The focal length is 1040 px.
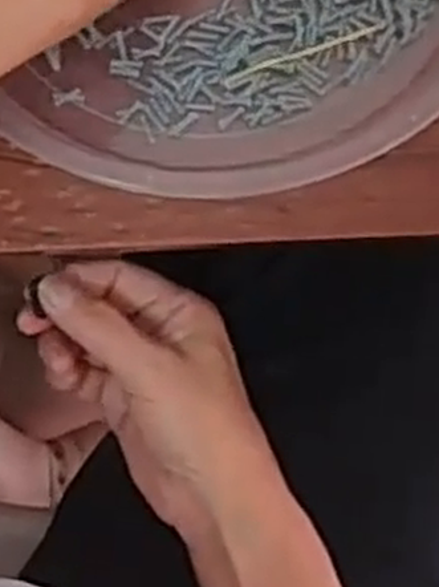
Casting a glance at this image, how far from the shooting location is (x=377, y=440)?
18.45 inches

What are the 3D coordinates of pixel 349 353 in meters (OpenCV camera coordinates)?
(0.057, 0.026, 0.472)

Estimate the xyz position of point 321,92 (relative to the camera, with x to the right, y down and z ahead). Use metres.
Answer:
(0.037, -0.073, 0.377)

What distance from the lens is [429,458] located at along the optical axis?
1.532 feet

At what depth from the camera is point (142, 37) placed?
37.7 cm

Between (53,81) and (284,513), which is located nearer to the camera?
(53,81)

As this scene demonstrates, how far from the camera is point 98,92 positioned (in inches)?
14.80

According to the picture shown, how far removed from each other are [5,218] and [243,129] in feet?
0.310

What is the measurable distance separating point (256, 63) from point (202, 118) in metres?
0.029

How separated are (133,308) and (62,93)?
111 mm

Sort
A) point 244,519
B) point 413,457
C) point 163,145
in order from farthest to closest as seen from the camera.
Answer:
point 413,457 → point 244,519 → point 163,145

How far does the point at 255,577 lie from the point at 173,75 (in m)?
0.195

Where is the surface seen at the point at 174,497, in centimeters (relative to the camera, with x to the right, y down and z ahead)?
(-1.9, 8.3, 43.7)

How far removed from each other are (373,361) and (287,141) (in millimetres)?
135

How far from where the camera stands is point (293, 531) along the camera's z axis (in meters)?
0.429

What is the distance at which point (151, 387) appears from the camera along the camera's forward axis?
0.424 meters

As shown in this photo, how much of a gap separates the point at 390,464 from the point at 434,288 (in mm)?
78

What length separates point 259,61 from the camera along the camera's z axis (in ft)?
1.235

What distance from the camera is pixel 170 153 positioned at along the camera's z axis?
1.218 ft

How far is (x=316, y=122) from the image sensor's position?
0.377 m

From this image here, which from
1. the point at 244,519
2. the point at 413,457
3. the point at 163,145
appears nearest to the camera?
the point at 163,145

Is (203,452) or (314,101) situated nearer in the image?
(314,101)

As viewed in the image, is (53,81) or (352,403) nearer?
(53,81)
